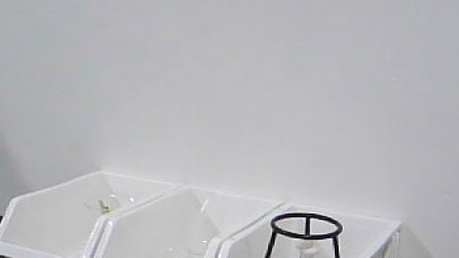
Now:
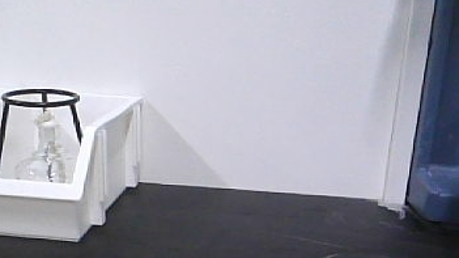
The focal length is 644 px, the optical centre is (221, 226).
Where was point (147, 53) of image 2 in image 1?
[412, 180]
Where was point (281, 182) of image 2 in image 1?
out of view
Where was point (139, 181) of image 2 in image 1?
out of view
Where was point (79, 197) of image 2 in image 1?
out of view
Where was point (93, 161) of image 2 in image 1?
out of view
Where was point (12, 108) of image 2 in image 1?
[279, 236]
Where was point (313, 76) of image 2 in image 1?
out of view
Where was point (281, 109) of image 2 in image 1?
out of view
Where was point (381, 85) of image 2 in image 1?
out of view
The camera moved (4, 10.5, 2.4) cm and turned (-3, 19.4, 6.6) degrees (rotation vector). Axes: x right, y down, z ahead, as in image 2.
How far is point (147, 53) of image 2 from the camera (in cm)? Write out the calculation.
Match in image 1: (412, 180)
Lens distortion: small
Without the rotation = (412, 180) rotated by (3, -19.4, -6.6) degrees = (181, 140)
Disparity in y = 140 − 53 = 87 px
Pixels from centre = 140 − 226 = -86 px
Depth = (focal length × move down − pixels from centre × move ahead) ÷ disparity = (644 × 10.5 − (-86) × 2.4) ÷ 87 = (6762 − (-206.4)) ÷ 87 = 6968.4 ÷ 87 = 80.1 cm
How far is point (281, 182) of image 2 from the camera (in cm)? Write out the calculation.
Match in image 1: out of view, so can't triangulate
Depth by eye ≈ 83.3 cm
